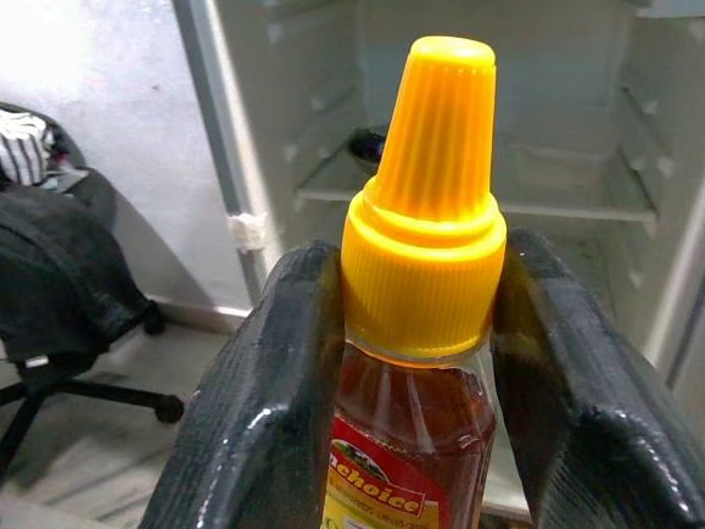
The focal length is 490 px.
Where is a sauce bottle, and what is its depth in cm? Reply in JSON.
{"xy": [424, 243], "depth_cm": 7.3}
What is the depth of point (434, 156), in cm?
7.0
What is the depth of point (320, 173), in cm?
61.4
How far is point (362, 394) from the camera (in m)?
0.091
